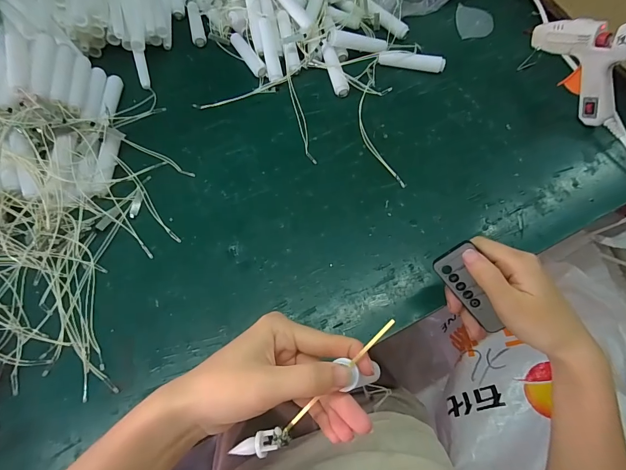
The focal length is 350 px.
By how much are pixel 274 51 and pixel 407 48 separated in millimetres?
189

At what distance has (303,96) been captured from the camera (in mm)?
466

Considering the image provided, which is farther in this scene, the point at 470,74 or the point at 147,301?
the point at 470,74

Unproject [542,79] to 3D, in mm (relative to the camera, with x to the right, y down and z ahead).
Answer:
(317, -214, 477)

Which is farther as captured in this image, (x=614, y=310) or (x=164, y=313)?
(x=614, y=310)

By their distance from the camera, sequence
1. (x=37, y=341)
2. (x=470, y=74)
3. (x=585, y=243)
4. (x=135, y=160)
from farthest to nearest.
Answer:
1. (x=585, y=243)
2. (x=470, y=74)
3. (x=135, y=160)
4. (x=37, y=341)

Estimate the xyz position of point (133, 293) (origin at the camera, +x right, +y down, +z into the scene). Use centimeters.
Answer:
(-18.3, 6.0, 35.2)

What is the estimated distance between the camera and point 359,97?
0.467m

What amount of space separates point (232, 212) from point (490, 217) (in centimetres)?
29.2

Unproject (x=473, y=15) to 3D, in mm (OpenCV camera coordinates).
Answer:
(254, -347, 548)

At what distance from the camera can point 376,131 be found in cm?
44.4

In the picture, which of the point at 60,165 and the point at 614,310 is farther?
the point at 614,310

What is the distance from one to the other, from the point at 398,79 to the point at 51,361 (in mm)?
524

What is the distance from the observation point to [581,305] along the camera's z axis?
21.17 inches

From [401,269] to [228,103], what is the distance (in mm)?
315

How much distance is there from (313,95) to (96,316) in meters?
0.369

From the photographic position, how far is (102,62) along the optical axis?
0.513 metres

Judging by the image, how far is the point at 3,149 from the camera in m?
0.365

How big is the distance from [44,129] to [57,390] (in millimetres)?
272

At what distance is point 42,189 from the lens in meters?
0.366

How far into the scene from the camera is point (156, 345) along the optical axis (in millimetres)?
331

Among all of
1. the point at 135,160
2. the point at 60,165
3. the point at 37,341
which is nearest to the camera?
the point at 37,341

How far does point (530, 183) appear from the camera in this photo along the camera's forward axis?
1.346 feet
